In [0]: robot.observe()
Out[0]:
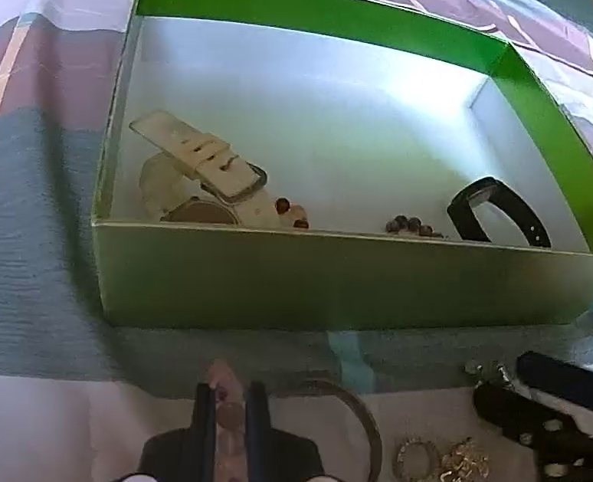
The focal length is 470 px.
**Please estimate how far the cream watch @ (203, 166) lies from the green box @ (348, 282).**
70 mm

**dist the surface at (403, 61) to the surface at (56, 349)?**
299 mm

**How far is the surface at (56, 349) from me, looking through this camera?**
173 mm

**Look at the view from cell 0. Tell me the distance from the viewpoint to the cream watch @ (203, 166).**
174 mm

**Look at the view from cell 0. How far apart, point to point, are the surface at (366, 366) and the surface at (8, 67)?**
290 mm

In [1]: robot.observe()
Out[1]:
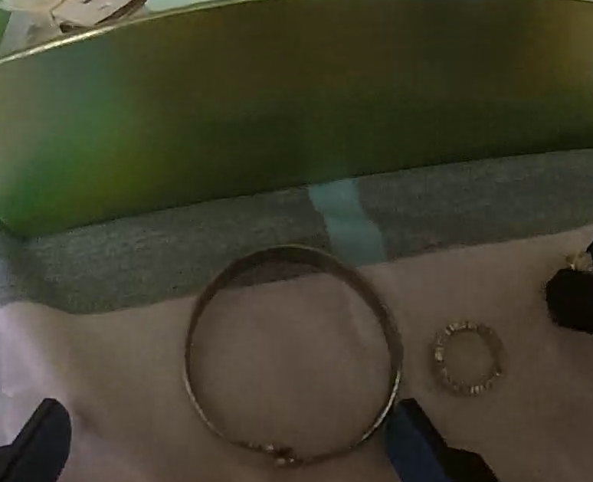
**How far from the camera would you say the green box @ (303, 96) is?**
117 mm

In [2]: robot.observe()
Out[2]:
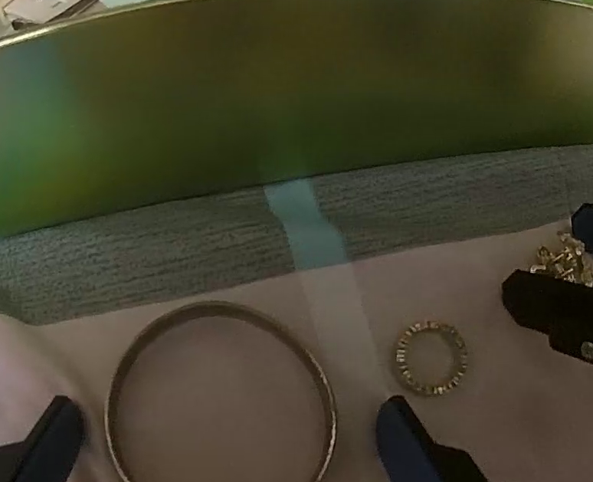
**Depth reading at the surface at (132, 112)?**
105 mm

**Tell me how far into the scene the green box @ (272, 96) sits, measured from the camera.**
114 mm

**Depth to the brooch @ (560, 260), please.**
145 mm

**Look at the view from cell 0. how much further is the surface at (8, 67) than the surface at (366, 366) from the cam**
51 mm

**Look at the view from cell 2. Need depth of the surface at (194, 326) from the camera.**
124 mm

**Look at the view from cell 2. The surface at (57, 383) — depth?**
111 mm

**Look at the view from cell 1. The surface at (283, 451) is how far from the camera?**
112 mm

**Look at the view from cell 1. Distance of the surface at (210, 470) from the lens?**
109 mm

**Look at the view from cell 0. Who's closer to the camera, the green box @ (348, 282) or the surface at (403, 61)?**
the green box @ (348, 282)

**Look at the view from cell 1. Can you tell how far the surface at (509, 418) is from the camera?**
117 mm

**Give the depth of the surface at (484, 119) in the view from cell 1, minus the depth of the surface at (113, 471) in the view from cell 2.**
37 mm

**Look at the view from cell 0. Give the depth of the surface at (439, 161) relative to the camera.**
318 mm

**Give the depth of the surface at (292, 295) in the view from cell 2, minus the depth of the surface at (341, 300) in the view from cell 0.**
-62 mm

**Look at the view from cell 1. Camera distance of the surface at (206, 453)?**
111 mm

